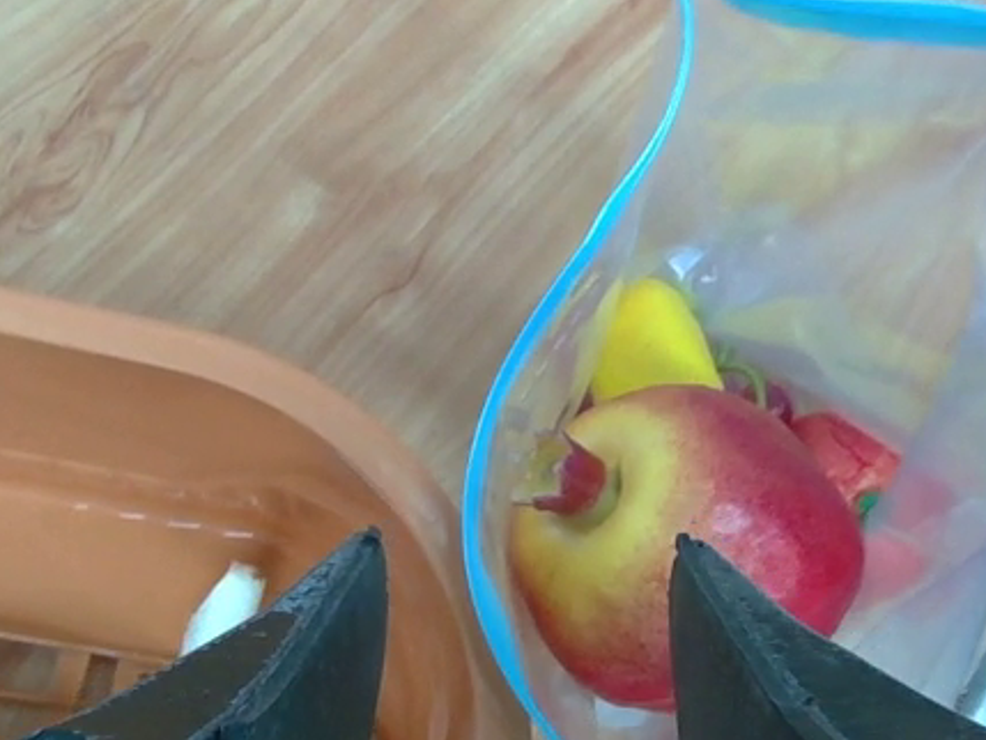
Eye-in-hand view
**Question:** Along the approach direction, how far must the gripper still advance to reach the red-yellow apple @ 745,497? Spell it out.
**Answer:** three centimetres

**Question:** Estimate how far the red-yellow apple @ 745,497 sits to the left or right of the gripper tips. Spell it out.
**Answer:** four centimetres to the right

